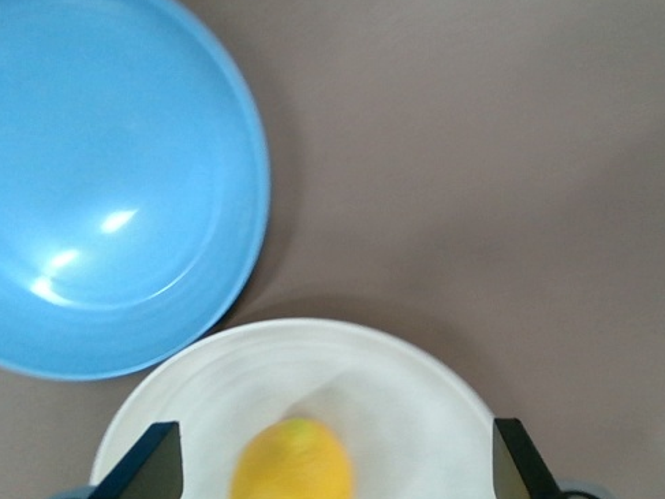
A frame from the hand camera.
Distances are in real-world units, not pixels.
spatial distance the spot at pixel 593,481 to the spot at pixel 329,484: 152 mm
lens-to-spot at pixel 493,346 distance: 280 mm
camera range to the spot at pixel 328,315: 281 mm
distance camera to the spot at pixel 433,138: 264 mm
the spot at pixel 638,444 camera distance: 281 mm
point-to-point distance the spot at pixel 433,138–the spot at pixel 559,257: 91 mm
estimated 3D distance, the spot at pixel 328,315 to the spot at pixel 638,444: 186 mm
